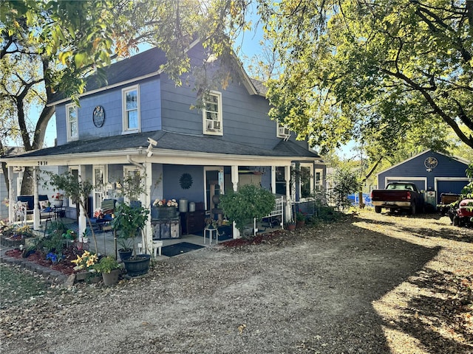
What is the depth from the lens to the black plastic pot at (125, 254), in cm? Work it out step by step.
Opposite edges: (118, 251), (132, 251)
Real size parallel to the image plane: about 32.7 cm
Size in the image = 132 - 118 = 14 px
Focal length: about 310 px
Depth = focal length * real size / size in the image = 310 * 32.7 / 14 = 724.1 cm
